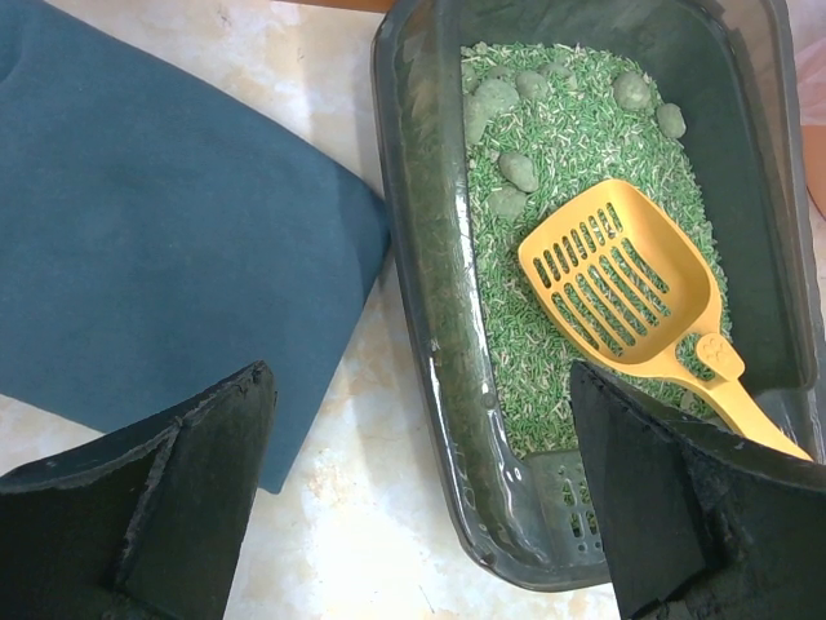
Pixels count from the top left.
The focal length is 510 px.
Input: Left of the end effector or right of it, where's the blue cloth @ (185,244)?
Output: left
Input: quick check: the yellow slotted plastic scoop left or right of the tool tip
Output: right
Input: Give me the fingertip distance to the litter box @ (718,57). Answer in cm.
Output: 33.8 centimeters
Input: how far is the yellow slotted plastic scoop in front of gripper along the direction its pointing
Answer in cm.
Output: 15.2 centimeters
